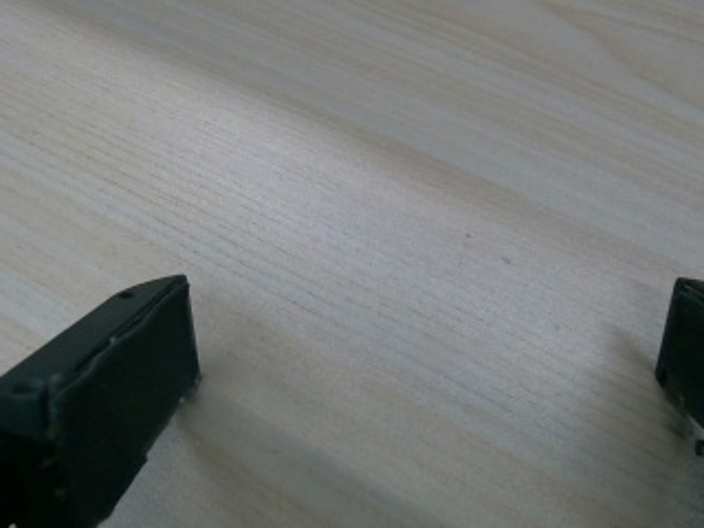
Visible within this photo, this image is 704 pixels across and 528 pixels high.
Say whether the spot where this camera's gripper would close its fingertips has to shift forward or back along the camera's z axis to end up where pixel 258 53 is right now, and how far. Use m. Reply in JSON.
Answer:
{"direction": "forward", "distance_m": 0.033}

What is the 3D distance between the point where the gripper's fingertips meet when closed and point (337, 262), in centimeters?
2.2

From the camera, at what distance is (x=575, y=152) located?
123 mm

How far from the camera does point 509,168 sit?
12.2cm

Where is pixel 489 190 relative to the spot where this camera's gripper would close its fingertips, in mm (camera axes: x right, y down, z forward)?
(19, -27, 8)

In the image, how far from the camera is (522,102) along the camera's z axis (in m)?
0.131

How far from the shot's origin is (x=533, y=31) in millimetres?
142

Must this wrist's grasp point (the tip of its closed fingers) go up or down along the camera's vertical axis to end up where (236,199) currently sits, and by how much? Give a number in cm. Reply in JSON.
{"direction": "up", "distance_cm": 2.5}

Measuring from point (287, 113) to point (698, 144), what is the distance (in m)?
0.112

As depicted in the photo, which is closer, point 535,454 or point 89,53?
point 535,454

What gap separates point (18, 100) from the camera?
141 mm

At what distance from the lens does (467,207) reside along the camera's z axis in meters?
0.117

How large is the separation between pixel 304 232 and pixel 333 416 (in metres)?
0.044

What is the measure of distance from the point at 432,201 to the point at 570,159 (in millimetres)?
39

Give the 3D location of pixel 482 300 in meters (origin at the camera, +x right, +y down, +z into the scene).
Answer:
(0.030, 0.008, 0.107)

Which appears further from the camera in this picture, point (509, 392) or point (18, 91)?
point (18, 91)

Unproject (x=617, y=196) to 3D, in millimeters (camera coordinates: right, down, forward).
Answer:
(67, -17, 116)

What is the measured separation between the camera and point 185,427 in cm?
8.9

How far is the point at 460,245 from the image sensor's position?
11.3 cm

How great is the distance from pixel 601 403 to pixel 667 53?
10.9 centimetres

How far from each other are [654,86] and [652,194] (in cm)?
3.8

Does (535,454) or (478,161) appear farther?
(478,161)

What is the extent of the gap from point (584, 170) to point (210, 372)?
0.335 ft

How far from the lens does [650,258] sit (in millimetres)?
109

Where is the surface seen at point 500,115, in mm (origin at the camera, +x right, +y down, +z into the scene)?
(41, -41, 129)
